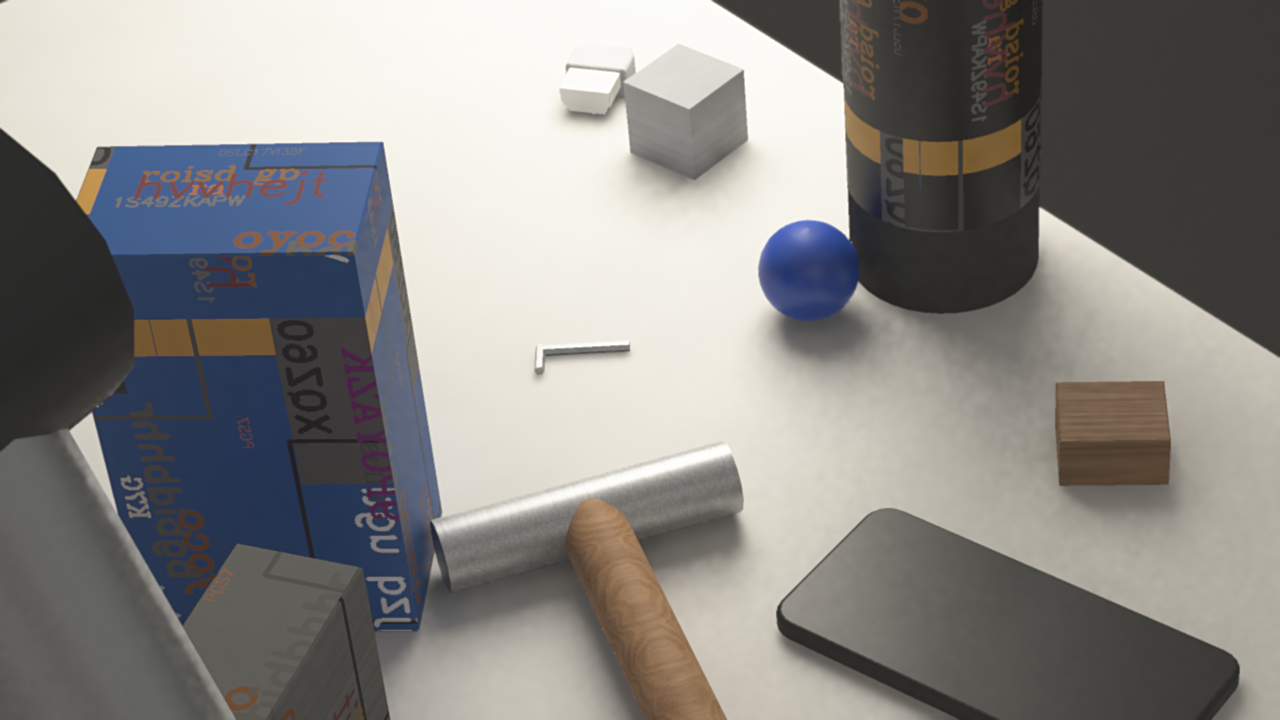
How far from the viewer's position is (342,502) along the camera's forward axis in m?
0.980

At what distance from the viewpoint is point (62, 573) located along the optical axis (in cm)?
53.2

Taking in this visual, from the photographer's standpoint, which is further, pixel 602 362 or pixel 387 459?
pixel 602 362

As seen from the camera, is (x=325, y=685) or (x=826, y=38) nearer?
(x=325, y=685)

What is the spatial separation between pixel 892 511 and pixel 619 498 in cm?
9.8

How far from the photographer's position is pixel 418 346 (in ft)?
3.754

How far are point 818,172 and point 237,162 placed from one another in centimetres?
33.3

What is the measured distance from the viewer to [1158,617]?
3.265 feet

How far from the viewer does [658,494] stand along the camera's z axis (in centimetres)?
103.0

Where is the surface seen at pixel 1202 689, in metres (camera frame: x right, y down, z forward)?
(0.186, 0.109, 0.956)

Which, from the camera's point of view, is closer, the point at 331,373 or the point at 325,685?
the point at 325,685

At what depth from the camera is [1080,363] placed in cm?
110.5

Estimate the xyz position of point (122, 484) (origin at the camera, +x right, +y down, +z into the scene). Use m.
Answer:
(-0.176, 0.042, 0.983)

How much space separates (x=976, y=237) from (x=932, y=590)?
0.171 m

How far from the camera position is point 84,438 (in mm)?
1115

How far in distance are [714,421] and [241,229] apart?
23.8 centimetres

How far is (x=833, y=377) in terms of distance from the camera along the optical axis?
111.0cm
